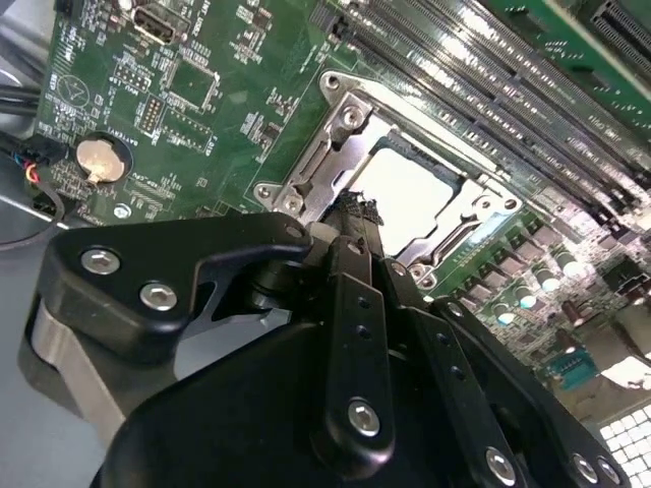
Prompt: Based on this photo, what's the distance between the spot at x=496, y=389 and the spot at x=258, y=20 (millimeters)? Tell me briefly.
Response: The spot at x=496, y=389 and the spot at x=258, y=20 sit about 138 millimetres from each other.

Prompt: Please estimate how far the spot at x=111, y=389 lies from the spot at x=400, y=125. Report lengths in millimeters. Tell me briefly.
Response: distance from the spot at x=111, y=389 to the spot at x=400, y=125 is roughly 132 millimetres

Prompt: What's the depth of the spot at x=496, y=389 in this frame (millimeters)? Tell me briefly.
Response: The z-distance from the camera to the spot at x=496, y=389 is 97 millimetres.

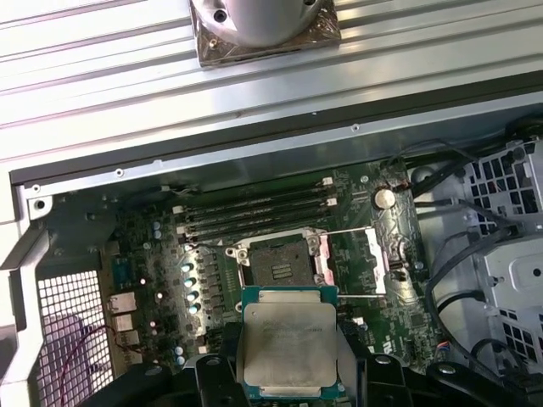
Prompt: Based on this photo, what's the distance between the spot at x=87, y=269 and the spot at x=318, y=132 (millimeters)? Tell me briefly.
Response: The spot at x=87, y=269 and the spot at x=318, y=132 sit about 228 millimetres from each other.

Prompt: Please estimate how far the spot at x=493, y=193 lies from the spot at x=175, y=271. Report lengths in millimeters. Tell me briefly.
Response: distance from the spot at x=493, y=193 to the spot at x=175, y=271 is roughly 312 millimetres

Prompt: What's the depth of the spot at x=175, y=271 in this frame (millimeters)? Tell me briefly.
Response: The z-distance from the camera to the spot at x=175, y=271 is 335 millimetres.

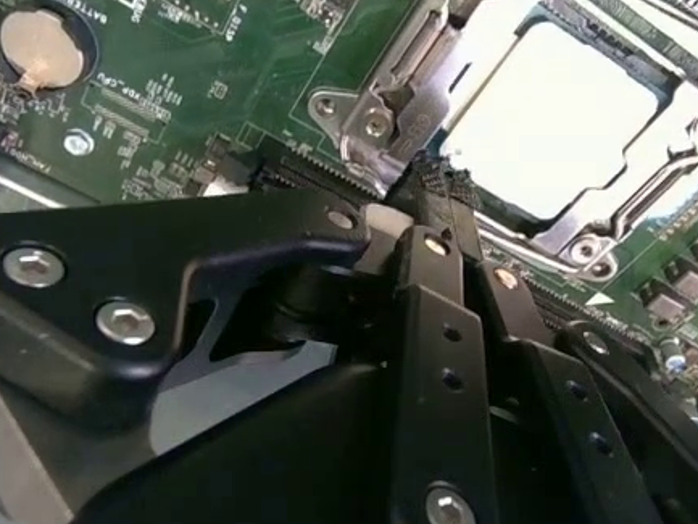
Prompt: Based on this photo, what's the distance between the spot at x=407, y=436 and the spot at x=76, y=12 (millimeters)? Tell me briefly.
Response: The spot at x=407, y=436 and the spot at x=76, y=12 sit about 137 millimetres from each other.

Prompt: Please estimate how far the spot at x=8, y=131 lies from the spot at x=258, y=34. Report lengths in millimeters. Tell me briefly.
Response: distance from the spot at x=8, y=131 to the spot at x=258, y=34 is roughly 77 millimetres

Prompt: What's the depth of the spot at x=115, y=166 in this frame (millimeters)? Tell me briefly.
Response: The z-distance from the camera to the spot at x=115, y=166 is 182 millimetres.

